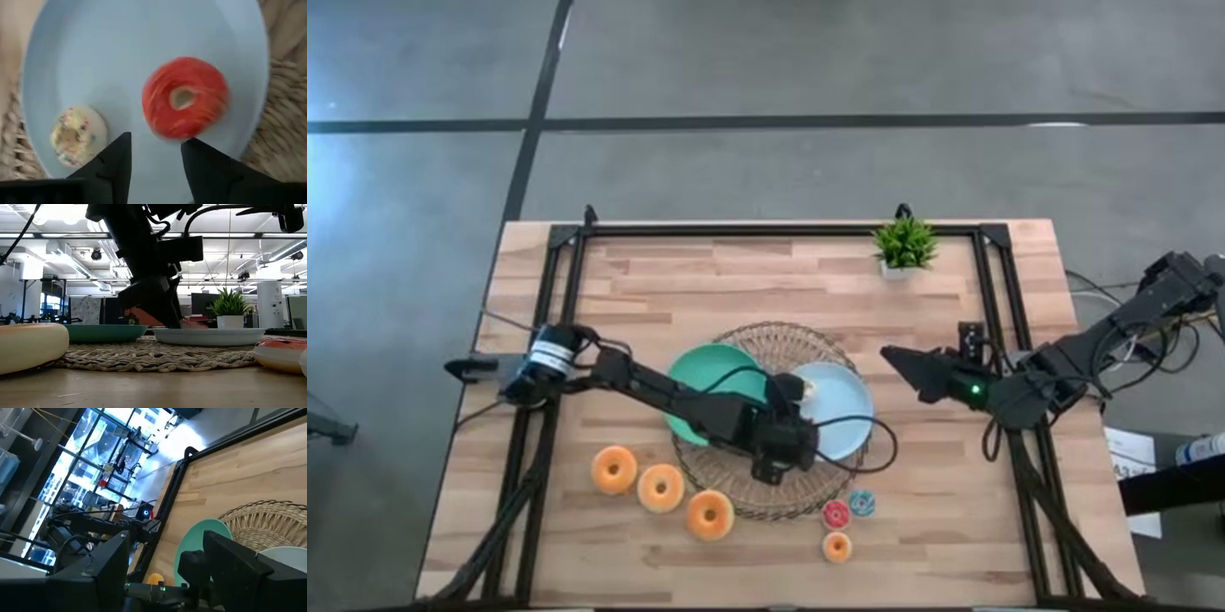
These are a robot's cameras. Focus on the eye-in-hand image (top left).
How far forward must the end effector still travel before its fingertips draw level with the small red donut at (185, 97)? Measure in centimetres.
The small red donut at (185, 97) is 1.2 centimetres ahead.
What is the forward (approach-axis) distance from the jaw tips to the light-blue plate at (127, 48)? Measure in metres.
Estimated 0.059 metres.
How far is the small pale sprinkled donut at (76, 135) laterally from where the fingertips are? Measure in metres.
Maybe 0.060 metres left.
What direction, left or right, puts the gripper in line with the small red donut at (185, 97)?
Pretty sure it's right.
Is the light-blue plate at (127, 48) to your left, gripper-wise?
yes
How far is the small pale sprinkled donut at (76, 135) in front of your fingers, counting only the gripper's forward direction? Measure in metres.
Approximately 0.033 metres.
